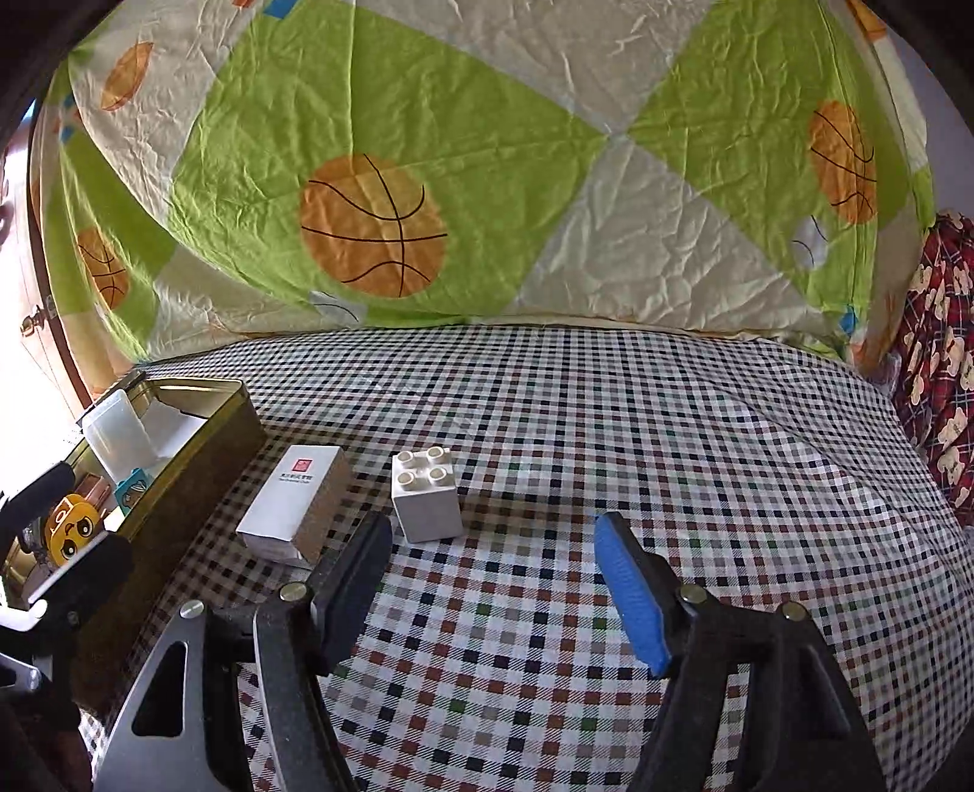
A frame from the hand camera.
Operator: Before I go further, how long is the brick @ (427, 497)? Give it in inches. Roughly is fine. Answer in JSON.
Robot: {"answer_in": 2}
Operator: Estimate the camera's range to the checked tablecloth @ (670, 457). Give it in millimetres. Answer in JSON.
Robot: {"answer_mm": 230}
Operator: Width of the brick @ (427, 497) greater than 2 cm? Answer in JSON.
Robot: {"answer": true}
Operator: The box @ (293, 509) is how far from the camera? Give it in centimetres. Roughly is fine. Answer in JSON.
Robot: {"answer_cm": 18}
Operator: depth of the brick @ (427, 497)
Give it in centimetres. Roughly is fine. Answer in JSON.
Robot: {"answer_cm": 17}
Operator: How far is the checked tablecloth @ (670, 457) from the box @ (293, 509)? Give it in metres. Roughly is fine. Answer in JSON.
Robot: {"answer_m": 0.23}
